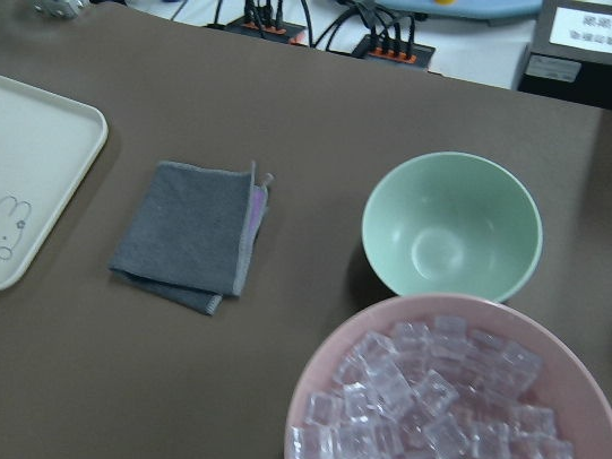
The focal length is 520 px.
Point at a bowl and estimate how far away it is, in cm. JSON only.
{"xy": [451, 225], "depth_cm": 46.0}
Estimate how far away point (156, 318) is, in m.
0.483
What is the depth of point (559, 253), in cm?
44.7
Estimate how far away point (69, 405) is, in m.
0.467
